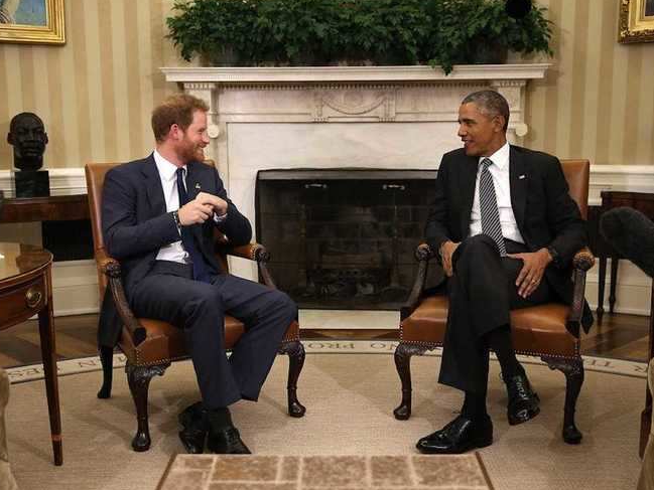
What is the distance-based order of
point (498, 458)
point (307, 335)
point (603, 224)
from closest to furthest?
1. point (603, 224)
2. point (498, 458)
3. point (307, 335)

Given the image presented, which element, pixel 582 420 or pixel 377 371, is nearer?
pixel 582 420

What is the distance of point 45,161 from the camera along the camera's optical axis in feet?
18.5

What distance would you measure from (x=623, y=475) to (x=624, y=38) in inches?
134

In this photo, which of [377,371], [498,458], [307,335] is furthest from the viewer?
[307,335]

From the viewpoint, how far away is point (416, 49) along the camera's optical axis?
205 inches

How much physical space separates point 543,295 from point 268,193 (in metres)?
2.59

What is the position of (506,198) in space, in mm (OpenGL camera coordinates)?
(797, 206, -3596)

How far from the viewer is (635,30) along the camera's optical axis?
5352mm

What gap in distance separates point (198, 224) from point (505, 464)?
1589mm

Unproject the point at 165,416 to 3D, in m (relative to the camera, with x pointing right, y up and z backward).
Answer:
(-0.72, -0.76, -3.62)

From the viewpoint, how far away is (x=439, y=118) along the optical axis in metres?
5.57

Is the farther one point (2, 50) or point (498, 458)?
point (2, 50)

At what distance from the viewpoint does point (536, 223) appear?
3.57m

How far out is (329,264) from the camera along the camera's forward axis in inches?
221

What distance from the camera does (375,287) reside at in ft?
18.4

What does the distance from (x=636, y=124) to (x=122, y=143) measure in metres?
3.56

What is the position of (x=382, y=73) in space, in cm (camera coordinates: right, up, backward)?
(36, 113, -533)

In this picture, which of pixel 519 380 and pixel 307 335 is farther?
pixel 307 335

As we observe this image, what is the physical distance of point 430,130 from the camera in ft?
18.4

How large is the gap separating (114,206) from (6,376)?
125 cm

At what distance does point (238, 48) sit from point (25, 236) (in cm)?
192

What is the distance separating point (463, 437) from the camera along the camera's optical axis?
3.19 m
